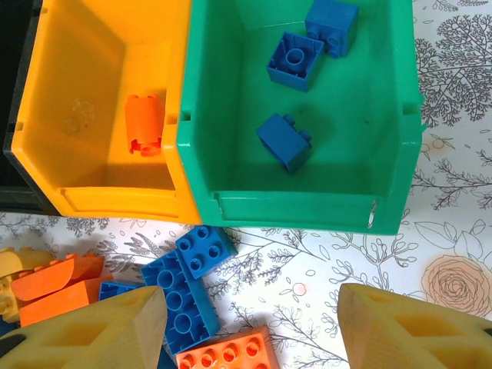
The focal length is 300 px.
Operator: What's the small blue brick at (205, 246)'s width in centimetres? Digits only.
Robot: 3.5
